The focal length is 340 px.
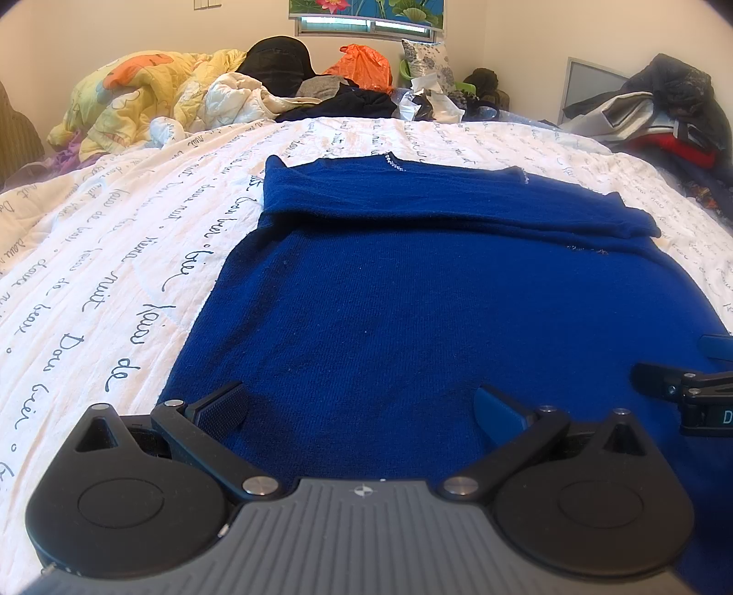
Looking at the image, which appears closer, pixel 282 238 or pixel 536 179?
pixel 282 238

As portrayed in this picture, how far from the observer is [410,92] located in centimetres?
78.4

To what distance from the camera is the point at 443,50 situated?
2.03 metres

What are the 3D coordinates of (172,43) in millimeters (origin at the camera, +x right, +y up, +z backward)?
(-1122, 1561, -1323)

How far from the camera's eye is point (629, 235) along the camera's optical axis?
0.906ft

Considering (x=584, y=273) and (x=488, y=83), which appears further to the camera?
(x=488, y=83)

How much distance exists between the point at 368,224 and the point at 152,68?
850mm

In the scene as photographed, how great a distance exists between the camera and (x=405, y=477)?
0.12 metres

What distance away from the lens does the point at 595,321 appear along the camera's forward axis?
0.601ft

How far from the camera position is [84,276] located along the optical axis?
0.22 meters

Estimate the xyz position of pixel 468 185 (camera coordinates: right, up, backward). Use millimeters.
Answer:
(118, 133, -344)

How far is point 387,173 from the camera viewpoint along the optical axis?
1.165ft

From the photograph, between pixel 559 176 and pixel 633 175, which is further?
pixel 633 175

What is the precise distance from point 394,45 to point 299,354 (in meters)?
2.67

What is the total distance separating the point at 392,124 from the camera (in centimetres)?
62.8

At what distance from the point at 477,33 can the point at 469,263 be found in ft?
10.32

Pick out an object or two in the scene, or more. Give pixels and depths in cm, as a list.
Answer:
- black hat (275, 57): 79.5 cm
- orange bag (362, 64): 130.8 cm
- yellow quilt (138, 92): 59.9 cm

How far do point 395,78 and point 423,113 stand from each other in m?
1.78
